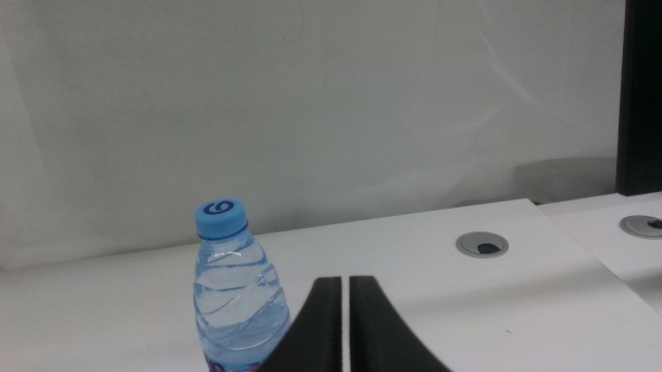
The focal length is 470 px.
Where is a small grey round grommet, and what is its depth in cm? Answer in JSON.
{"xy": [481, 244], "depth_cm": 53.3}
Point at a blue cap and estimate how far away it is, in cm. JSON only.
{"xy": [221, 221], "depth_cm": 27.4}
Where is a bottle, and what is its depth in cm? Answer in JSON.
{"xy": [242, 311], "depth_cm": 28.8}
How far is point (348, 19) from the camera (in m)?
0.53
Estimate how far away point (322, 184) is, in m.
0.62
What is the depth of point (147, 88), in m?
0.53
